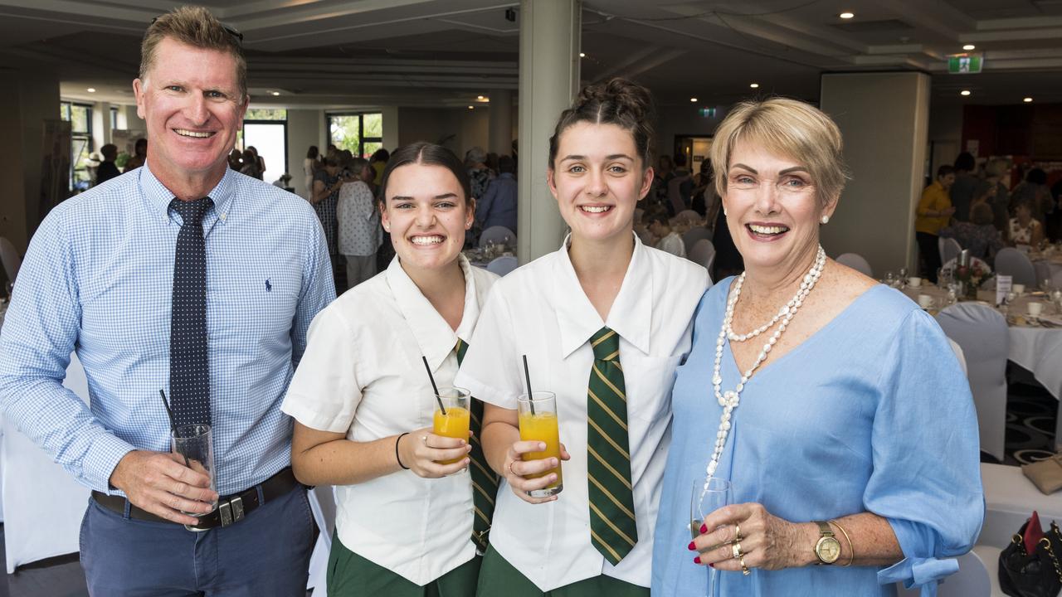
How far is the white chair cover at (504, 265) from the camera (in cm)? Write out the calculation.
Edge pixels: (491, 272), (516, 256)
Physical size ≈ 23.6 cm
Size in the image = √((516 - 491)² + (272 - 256)²) = 30 px
Focal length ≈ 850 px
Distance = focal length × physical size / size in the image = 850 × 23.6 / 30 = 668.7 cm
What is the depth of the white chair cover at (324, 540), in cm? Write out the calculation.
Edge pixels: (321, 488), (320, 596)
Physical size ≈ 38.0 cm
Size in the image = √((321 - 320)² + (596 - 488)²) = 108 px
Distance = focal length × physical size / size in the image = 850 × 38.0 / 108 = 299.1 cm
